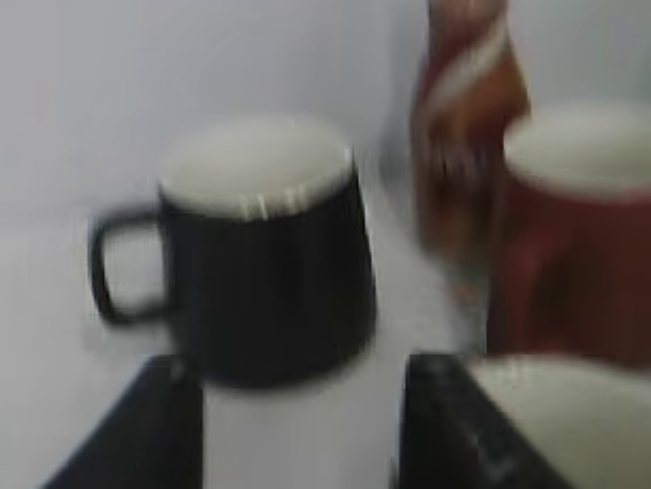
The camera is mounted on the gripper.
From the lens, the black cup near (x=647, y=464) is about 29.8 cm away.
The Euclidean distance from the black cup near (x=647, y=464) to the spot at (x=30, y=142) measures 37.4 cm.
Along the optical axis, the spot at (x=291, y=99) is offset behind the spot at (x=496, y=434) by 46.5 cm.
Measured from the camera, the spot at (x=291, y=167) is 44.8 cm away.
Relative to the camera, the spot at (x=242, y=300) sits at a depth of 40.4 cm.
Measured from the camera, the spot at (x=30, y=142) is 55.6 cm away.
The spot at (x=58, y=33) sits 52.9 cm from the camera.
From where the picture was taken, the spot at (x=494, y=434) is about 9.9 cm away.
